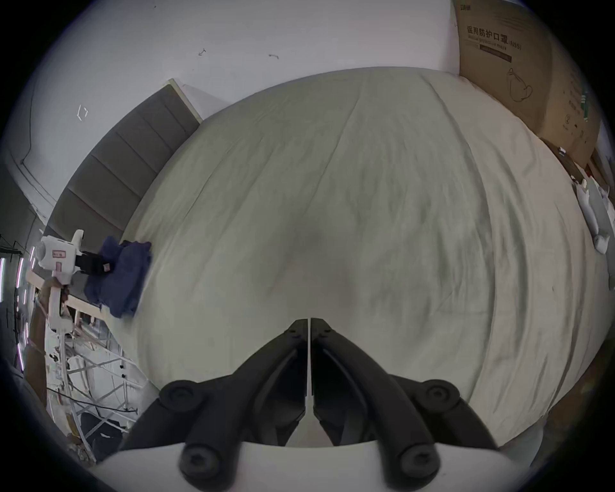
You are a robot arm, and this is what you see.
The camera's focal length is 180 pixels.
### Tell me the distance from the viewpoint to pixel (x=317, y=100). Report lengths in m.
0.393 meters from the camera.

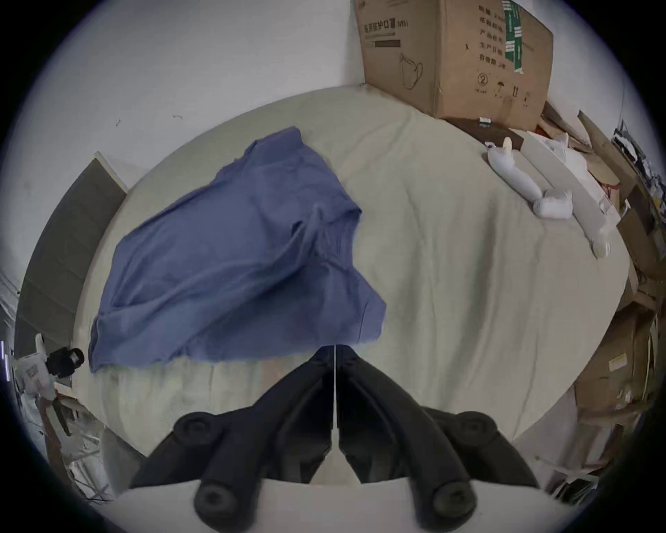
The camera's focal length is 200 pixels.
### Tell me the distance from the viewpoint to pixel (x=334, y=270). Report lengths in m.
0.187 meters from the camera.

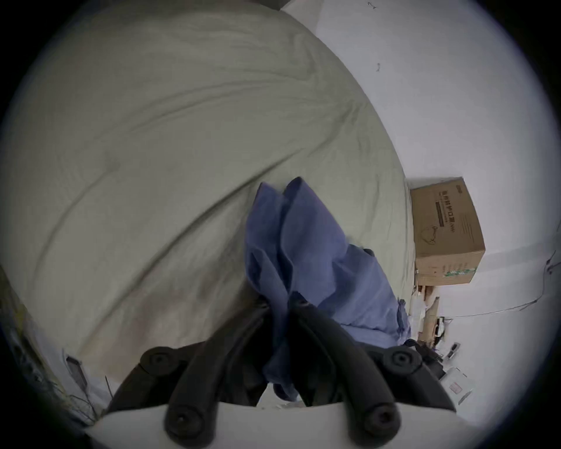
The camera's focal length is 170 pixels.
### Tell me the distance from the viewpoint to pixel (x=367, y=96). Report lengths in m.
0.662 meters from the camera.

